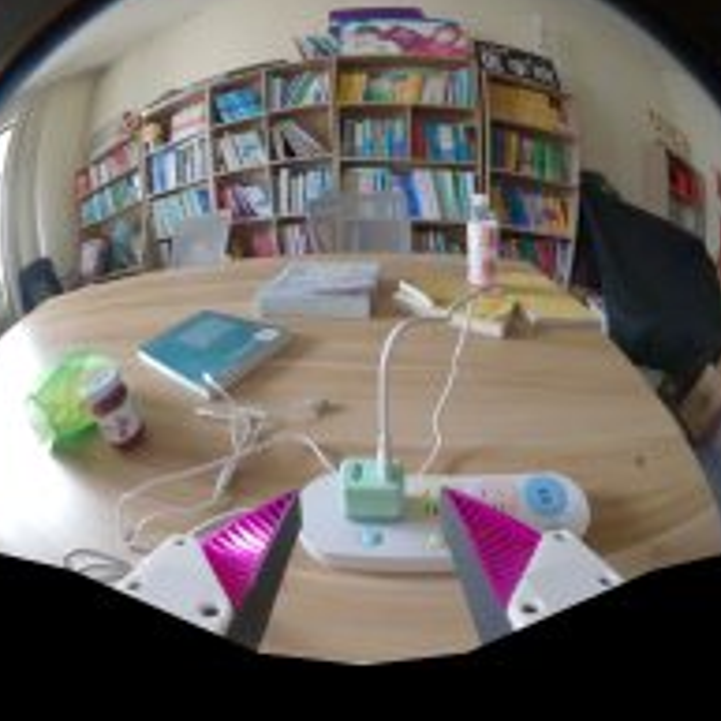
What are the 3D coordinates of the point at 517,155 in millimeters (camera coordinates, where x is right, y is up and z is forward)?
(909, 1209, 1454)

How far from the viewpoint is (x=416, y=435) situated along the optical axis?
32.3 cm

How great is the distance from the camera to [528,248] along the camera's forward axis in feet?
5.67

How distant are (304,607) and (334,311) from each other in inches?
18.17

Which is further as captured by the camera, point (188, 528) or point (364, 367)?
point (364, 367)

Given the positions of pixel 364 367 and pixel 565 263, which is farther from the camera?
pixel 565 263

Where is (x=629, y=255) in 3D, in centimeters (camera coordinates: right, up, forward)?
(153.3, 61.4, 129.5)

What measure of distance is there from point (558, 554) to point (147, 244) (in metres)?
2.51

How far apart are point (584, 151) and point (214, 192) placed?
248.3cm

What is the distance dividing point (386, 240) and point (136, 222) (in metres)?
1.93

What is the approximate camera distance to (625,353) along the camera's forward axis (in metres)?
1.29

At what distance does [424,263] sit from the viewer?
84.3 cm

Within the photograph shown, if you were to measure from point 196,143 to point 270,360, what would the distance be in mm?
2015

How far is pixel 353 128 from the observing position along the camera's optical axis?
1.50 m

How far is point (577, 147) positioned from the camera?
1294mm

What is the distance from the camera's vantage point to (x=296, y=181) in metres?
1.68

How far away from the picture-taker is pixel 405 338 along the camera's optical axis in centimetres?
49.7

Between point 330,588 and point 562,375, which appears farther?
point 562,375

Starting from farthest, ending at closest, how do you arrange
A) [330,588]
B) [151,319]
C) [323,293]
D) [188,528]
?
[151,319] > [323,293] > [188,528] > [330,588]

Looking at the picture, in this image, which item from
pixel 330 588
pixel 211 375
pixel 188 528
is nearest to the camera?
pixel 330 588

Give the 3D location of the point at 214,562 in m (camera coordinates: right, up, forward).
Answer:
(-0.049, -0.066, 0.085)

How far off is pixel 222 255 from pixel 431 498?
189.9 cm

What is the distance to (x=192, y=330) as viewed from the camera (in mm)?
516
